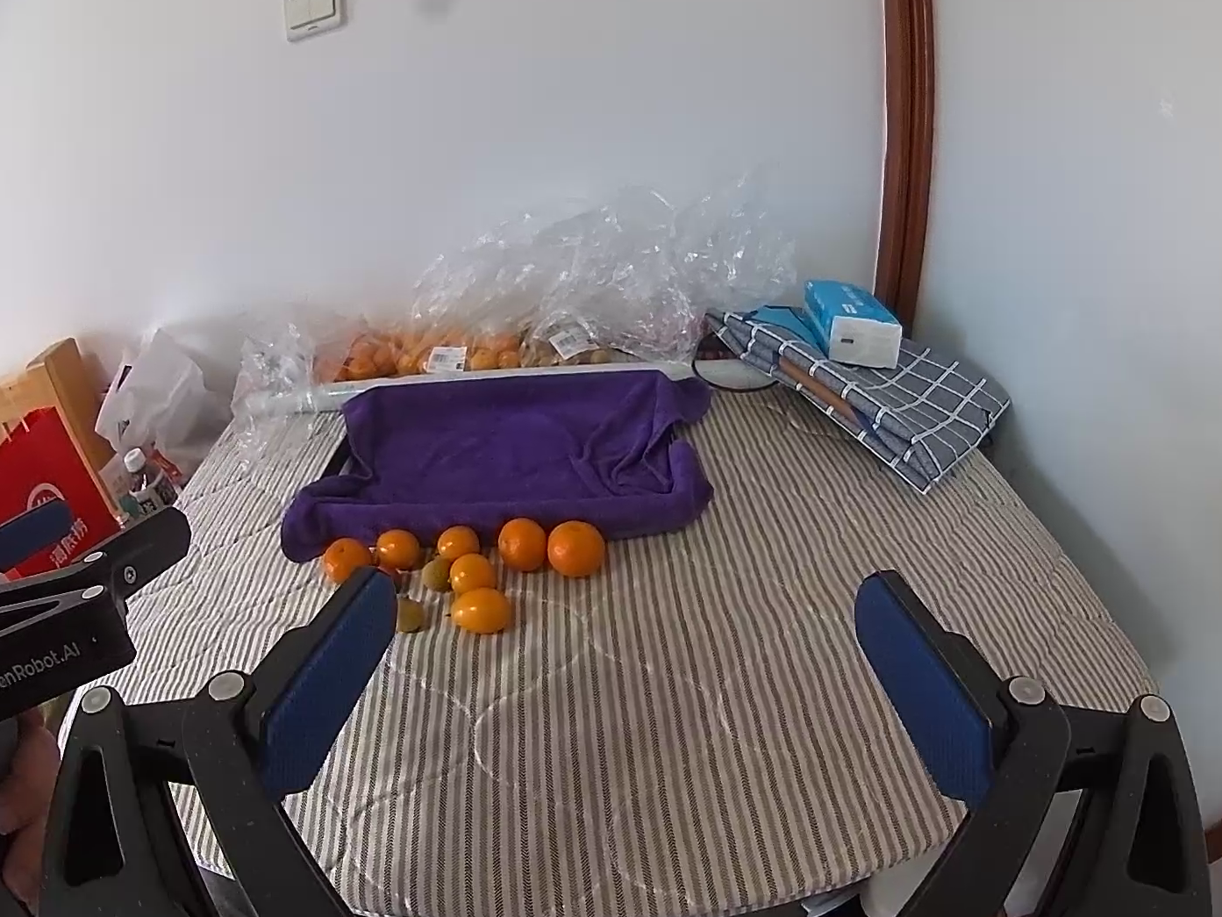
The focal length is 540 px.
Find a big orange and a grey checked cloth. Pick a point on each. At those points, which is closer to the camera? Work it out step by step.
Big orange: pixel (574, 546), depth: about 37.8 cm
Grey checked cloth: pixel (925, 411), depth: about 51.6 cm
Comparison: 37.8 < 51.6
Answer: big orange
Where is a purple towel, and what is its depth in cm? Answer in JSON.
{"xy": [482, 454], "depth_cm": 51.4}
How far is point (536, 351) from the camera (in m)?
0.64
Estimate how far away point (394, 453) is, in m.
0.52
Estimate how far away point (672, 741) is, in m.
0.28
